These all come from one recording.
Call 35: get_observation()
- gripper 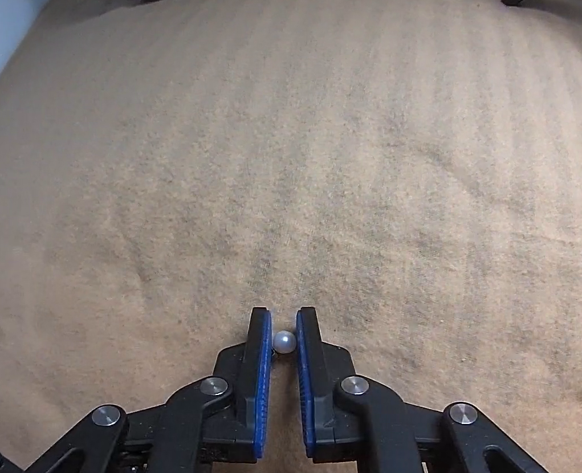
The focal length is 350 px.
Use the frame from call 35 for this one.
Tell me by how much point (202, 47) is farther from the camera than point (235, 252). Something like 63 mm.
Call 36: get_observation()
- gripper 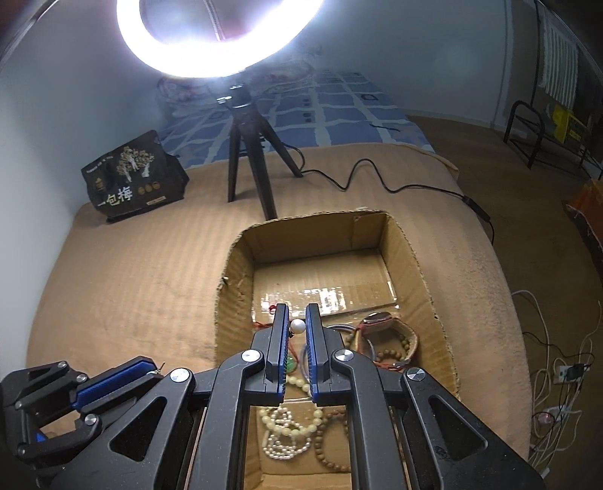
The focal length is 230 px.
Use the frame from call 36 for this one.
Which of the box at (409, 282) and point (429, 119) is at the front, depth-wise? Should be the box at (409, 282).
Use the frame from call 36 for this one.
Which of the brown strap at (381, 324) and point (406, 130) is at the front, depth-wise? I'd say the brown strap at (381, 324).
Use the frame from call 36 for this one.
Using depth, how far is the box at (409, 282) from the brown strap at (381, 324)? I get 47 mm.
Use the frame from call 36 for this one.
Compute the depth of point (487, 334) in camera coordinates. About 182 mm.
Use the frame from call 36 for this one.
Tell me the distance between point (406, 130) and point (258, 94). 671 mm or so.
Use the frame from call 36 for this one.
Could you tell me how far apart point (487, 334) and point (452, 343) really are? Looks like 52 mm.
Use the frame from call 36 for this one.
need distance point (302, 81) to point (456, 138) I'd say 975 mm.
